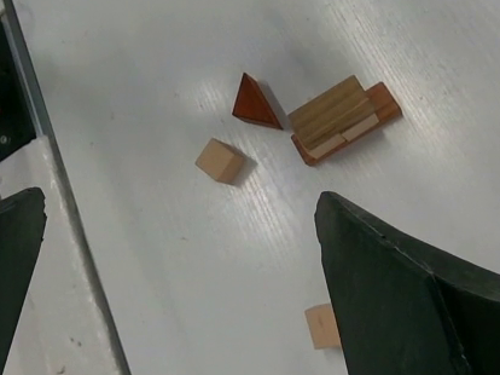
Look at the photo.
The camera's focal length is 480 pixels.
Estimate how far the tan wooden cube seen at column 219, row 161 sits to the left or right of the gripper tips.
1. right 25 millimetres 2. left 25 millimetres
1.
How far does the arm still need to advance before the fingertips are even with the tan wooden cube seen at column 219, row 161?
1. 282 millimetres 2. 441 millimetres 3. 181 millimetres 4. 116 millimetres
3.
